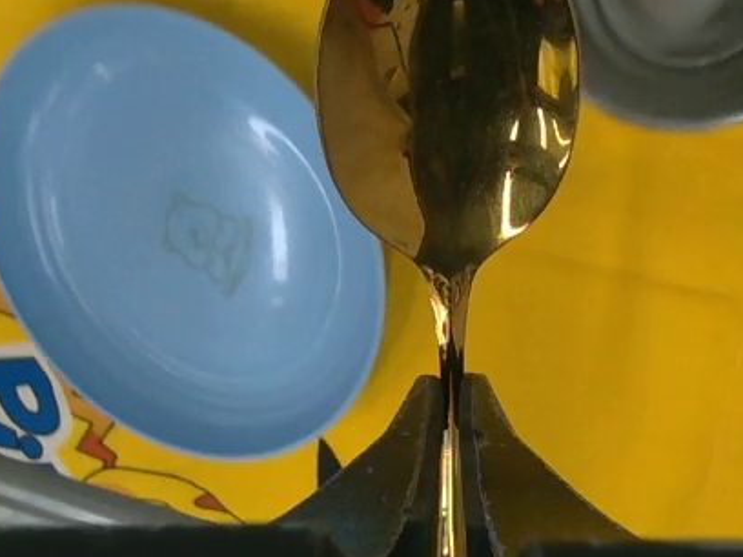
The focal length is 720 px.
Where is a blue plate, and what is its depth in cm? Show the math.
Pixel: (183, 257)
Edges: (69, 17), (280, 450)
Size in the image = sqrt((280 - 69)**2 + (450 - 17)**2) = 482 px
True size ~ 19.6 cm
Distance from the camera = focal length * true size / size in the image = 720 * 19.6 / 482 = 29.3 cm
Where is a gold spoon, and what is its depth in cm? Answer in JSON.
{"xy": [448, 93], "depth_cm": 12.0}
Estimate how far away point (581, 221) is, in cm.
26.7
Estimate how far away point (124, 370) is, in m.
0.348
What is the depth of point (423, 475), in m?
0.092
